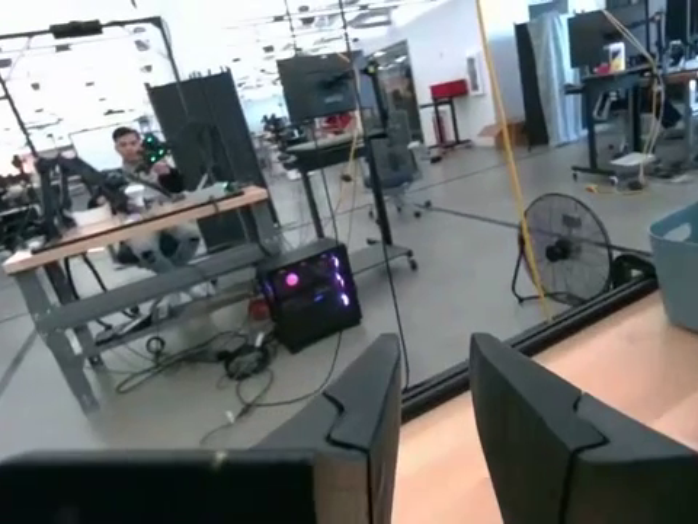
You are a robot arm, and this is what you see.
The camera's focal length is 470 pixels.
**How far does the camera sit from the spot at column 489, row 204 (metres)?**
4.788 metres

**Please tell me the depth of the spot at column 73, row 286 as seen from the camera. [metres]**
3.005 metres

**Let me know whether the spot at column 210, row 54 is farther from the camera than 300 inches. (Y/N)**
N

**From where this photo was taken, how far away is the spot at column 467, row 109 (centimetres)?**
609.1 centimetres

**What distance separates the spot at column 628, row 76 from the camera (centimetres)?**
431.4 centimetres

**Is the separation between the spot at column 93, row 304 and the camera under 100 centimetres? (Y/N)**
N

